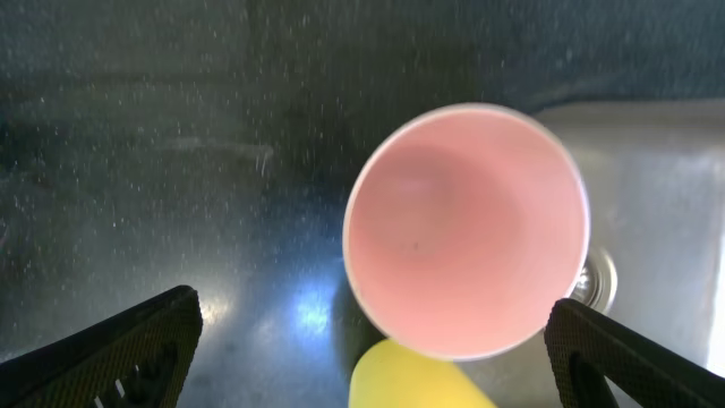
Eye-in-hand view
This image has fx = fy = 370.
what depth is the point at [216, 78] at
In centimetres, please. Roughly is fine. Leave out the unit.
17

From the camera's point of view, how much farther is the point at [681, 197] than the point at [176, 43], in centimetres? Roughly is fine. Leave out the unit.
4

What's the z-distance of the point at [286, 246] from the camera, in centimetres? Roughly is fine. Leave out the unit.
19

